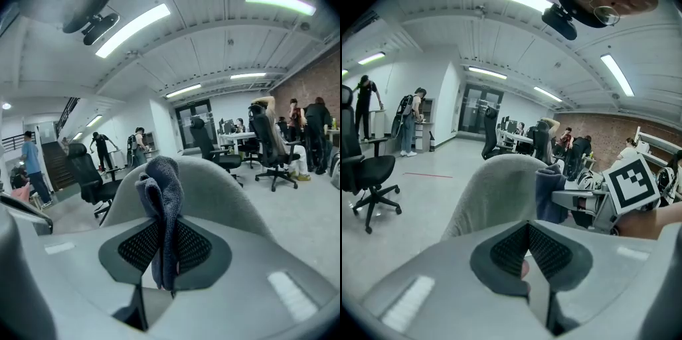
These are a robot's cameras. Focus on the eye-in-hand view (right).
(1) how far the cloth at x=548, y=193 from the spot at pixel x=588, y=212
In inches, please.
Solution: 3.7 in
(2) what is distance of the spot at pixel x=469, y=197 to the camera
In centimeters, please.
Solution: 22.4 cm
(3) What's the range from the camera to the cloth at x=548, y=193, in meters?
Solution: 0.213 m
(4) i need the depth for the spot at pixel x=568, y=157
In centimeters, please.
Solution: 246.7 cm
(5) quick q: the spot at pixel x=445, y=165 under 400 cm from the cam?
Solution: yes
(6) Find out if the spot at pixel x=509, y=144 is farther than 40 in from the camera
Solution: yes
